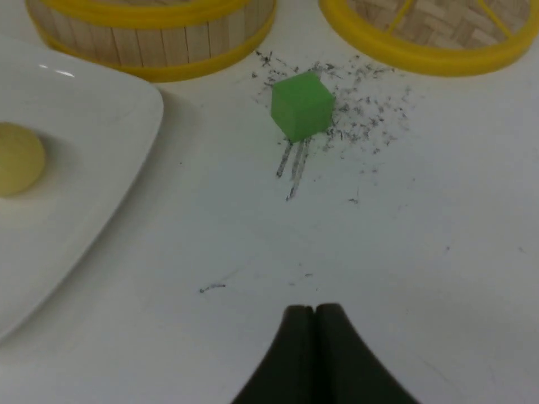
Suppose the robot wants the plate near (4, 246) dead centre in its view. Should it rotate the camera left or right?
Left
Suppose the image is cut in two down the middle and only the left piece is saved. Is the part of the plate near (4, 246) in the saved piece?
Yes
